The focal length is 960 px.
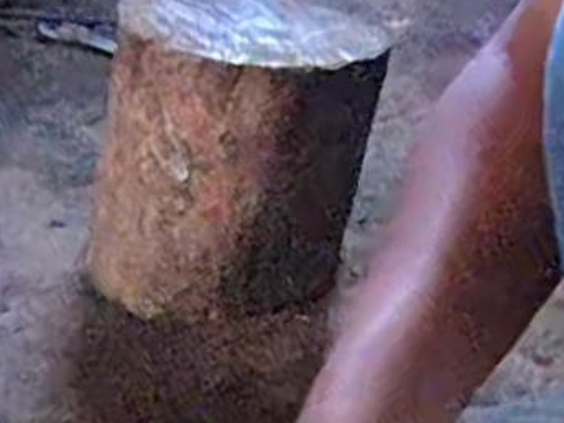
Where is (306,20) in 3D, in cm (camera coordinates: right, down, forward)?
(1.8, -14.0, 70.3)

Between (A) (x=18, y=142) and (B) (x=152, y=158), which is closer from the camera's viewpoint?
(B) (x=152, y=158)

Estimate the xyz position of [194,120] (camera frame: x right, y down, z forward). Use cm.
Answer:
(-5.6, -5.8, 61.7)

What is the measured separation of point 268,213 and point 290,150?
0.158ft

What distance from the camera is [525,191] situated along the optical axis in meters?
0.375

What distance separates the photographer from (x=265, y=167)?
632mm

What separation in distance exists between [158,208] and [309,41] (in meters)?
0.152

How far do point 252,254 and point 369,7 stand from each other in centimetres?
85.6

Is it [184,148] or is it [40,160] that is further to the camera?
[40,160]

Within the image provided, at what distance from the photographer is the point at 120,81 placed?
2.080ft

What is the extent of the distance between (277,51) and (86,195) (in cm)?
30.1

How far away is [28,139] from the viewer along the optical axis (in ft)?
3.079

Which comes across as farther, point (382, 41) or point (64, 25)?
point (64, 25)

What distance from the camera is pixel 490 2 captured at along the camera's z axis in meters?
1.480

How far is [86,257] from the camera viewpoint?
739 millimetres

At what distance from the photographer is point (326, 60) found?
62.7cm

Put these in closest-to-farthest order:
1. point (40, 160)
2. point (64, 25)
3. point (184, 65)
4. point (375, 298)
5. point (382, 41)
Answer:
point (375, 298)
point (184, 65)
point (382, 41)
point (40, 160)
point (64, 25)

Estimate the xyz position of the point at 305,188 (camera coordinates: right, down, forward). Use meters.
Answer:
(0.016, -0.016, 0.670)

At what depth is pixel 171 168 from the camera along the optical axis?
2.080ft

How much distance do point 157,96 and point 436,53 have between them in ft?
2.970

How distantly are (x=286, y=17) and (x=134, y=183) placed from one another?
6.63 inches

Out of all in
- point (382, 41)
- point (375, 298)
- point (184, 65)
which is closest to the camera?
point (375, 298)

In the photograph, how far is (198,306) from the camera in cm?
67.6
